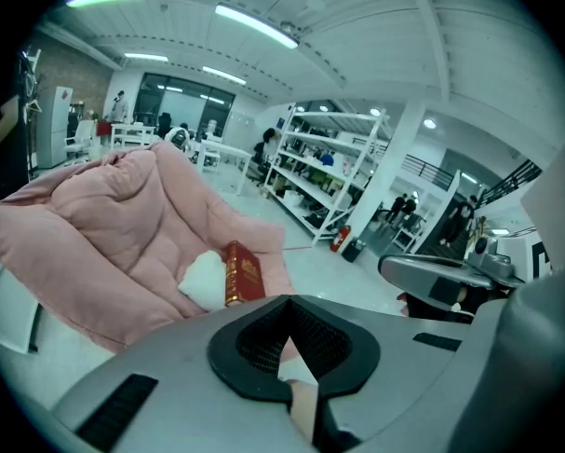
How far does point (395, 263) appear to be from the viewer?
11.4cm

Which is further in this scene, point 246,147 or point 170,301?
point 246,147

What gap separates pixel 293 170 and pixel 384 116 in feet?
6.443

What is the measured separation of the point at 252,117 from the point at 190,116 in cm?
191.9

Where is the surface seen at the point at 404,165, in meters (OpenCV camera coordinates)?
(5.022, -2.547, 4.413)

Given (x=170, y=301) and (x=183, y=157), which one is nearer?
(x=170, y=301)

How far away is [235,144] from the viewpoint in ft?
13.215

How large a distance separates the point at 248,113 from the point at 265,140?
41.62 inches

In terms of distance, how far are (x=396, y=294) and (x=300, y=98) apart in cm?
460.9

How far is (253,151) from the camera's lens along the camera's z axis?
4.445 metres

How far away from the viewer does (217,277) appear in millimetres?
407

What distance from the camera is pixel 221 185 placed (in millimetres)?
2285

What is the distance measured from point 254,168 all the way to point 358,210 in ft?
9.572

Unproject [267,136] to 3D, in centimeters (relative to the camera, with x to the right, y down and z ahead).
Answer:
(-52.1, -307.6, 431.6)

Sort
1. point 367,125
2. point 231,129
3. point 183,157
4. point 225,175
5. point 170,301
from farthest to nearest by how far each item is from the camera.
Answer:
point 231,129 → point 225,175 → point 367,125 → point 183,157 → point 170,301

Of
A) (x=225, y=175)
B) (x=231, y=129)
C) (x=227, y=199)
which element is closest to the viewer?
(x=227, y=199)

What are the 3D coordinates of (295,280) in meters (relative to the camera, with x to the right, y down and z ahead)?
(0.114, 0.474, 1.189)

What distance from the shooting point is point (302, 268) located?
4.395 feet

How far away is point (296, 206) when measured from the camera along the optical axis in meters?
2.266

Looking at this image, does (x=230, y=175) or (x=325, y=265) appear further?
(x=230, y=175)

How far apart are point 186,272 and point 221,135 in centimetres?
486.6

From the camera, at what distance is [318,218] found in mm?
1856

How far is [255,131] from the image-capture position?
4.112m
